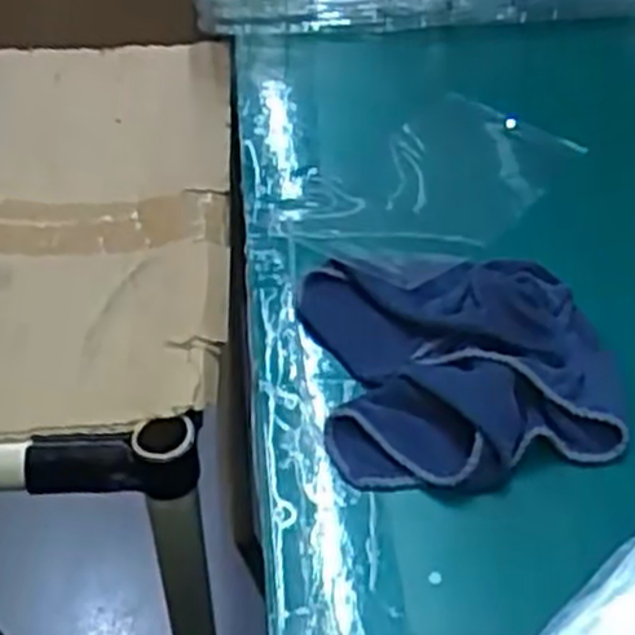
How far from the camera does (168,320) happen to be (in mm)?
532

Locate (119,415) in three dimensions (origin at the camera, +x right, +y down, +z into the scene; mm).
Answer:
(-99, 49, 492)

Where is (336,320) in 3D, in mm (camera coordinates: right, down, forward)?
(10, 1, 477)

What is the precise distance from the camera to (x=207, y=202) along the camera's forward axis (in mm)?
611

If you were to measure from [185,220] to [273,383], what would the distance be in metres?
0.185

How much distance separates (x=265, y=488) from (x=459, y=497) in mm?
83

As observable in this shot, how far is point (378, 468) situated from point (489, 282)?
10.9 cm

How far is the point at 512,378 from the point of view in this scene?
433 millimetres

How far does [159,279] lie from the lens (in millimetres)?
557

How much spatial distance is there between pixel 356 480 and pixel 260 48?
37.9 centimetres

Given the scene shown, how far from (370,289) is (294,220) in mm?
69

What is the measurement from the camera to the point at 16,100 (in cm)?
70.5

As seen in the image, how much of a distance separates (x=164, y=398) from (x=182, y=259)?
10.4 centimetres

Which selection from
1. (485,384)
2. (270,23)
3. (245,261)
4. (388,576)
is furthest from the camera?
(270,23)

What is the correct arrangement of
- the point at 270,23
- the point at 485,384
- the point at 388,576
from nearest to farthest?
the point at 388,576 < the point at 485,384 < the point at 270,23

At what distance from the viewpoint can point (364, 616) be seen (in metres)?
0.375

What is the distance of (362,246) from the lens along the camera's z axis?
50.1 centimetres

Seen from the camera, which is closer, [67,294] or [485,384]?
[485,384]

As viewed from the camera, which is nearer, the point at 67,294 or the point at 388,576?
the point at 388,576

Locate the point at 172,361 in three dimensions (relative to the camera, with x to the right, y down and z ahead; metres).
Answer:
(-0.077, 0.023, 0.519)

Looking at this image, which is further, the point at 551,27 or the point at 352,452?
the point at 551,27

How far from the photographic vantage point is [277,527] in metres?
0.405

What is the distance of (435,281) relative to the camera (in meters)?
0.483
